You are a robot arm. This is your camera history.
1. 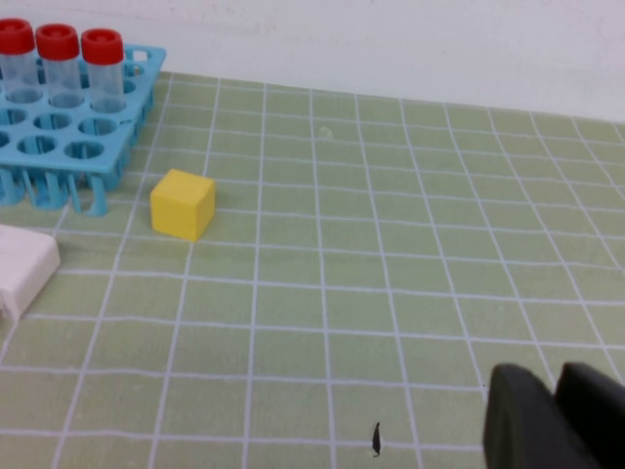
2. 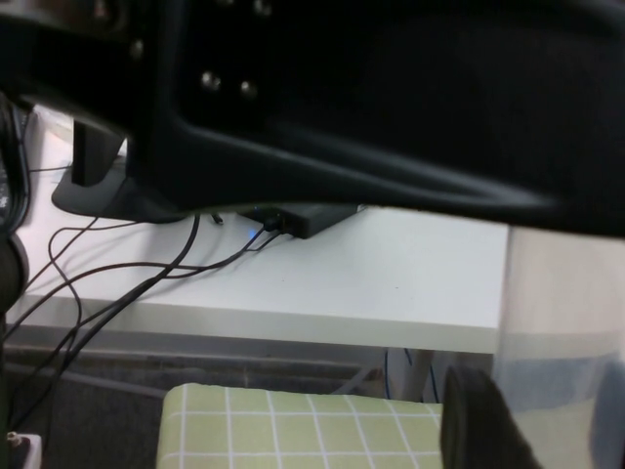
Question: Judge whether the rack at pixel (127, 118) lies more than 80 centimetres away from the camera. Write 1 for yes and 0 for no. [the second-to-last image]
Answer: 0

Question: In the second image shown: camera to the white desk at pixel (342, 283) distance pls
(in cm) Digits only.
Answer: 63.0

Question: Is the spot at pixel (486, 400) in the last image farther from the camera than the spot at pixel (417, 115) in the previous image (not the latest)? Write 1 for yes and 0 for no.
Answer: 0

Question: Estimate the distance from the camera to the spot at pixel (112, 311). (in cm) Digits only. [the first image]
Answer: 39.9

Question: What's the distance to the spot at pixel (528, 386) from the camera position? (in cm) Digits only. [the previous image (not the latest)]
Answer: 10.1

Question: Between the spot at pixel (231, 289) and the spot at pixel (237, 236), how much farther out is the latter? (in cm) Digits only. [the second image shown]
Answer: 11.2

